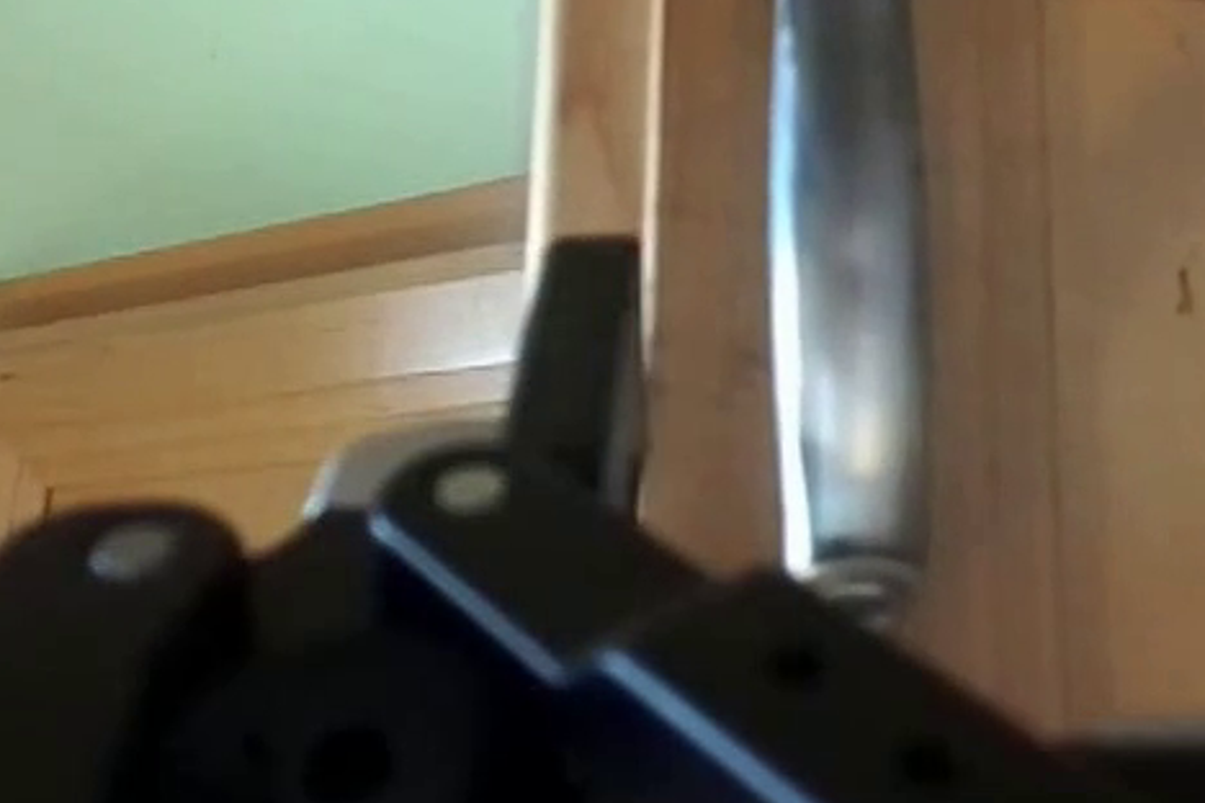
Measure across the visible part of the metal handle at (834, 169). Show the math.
Actual size ~ 1.4 cm
Opposite edges: (769, 176), (920, 162)
Apparent size = sqrt((920 - 769)**2 + (176 - 162)**2) = 152 px
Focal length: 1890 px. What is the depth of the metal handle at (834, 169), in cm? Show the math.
Depth = focal length * actual size / apparent size = 1890 * 1.4 / 152 = 17.4 cm
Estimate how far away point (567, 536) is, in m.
0.111
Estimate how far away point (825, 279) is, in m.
0.176
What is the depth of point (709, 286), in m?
0.190
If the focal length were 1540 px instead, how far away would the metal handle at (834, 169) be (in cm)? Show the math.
Depth = focal length * actual size / apparent size = 1540 * 1.4 / 152 = 14.2 cm
